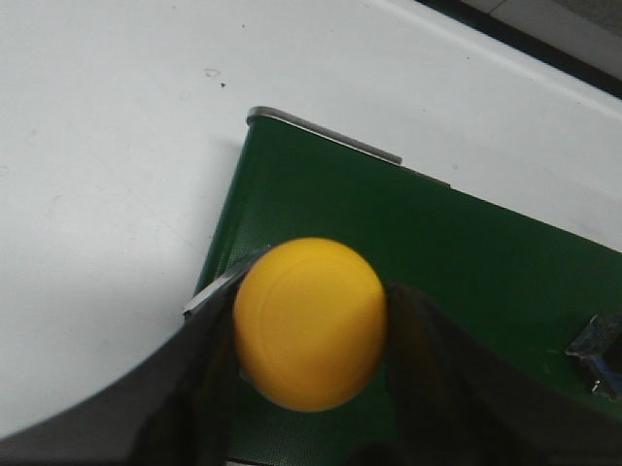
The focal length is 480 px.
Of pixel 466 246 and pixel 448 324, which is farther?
pixel 466 246

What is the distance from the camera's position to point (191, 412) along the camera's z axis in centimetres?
8.0

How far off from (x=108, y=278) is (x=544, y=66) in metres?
0.365

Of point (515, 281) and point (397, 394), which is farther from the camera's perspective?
point (515, 281)

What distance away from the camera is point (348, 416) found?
216 mm

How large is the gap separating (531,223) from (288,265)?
20.2 centimetres

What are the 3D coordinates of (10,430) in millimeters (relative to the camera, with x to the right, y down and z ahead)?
(-146, 106, 231)

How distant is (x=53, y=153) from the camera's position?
0.857ft

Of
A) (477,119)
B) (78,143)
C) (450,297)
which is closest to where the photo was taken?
(450,297)

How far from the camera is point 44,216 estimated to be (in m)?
0.254

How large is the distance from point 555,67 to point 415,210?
245mm

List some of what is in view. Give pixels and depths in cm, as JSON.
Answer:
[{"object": "yellow button", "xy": [308, 322], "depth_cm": 11.1}]

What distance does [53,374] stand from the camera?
242 millimetres

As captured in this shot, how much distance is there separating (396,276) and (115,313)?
150 millimetres

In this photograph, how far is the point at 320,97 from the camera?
0.321 metres

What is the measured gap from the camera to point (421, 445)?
9.6 centimetres

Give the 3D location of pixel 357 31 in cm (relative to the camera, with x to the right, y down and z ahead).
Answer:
(3.2, -12.8, 34.1)

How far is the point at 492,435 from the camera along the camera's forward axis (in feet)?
0.223
